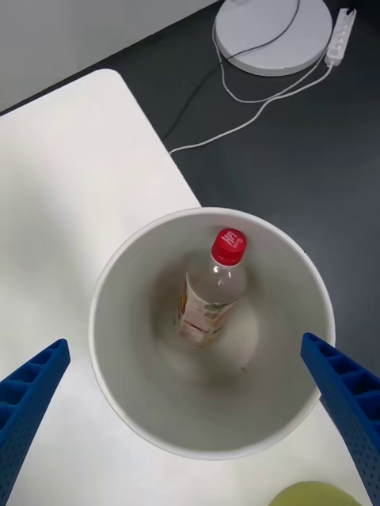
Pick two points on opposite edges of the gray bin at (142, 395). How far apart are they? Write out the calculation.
Real size ~ 20.4 cm
Edges: (175, 453), (245, 214)
Size in the image = sqrt((245 - 175)**2 + (453 - 214)**2) = 249 px
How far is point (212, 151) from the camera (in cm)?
138.6
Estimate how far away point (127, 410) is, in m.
0.25
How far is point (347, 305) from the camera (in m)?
1.16
